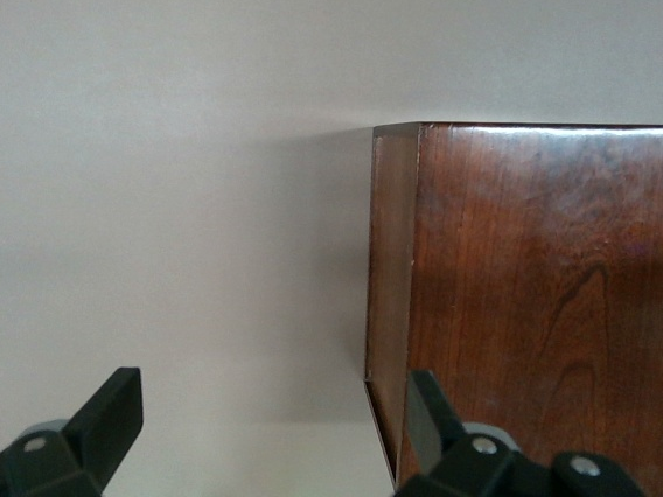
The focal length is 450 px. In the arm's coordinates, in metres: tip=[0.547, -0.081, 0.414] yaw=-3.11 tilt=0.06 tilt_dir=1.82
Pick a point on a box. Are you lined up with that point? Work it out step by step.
Box: pixel (532, 300)
Spot straight below the gripper: (290, 221)
Offset right in the image ≈ 0.208 m
Offset up in the image ≈ -0.041 m
Image right, in the arm's axes = (cos(yaw), sin(yaw)) = (cos(-3.11), sin(-3.11)) = (-1.000, -0.032)
Image up, in the arm's axes = (-sin(yaw), cos(yaw)) = (0.032, -1.000)
Move = offset right × image right + offset up × image up = 0.208 × (-1.000, -0.032) + (-0.041) × (0.032, -1.000) = (-0.209, 0.034) m
New position = tip + move = (0.547, -0.081) + (-0.209, 0.034) = (0.338, -0.047) m
Distance to move = √((-0.209)² + 0.034²) = 0.212 m
Lined up (within 0.02 m)? 0.212 ≥ 0.02, so no
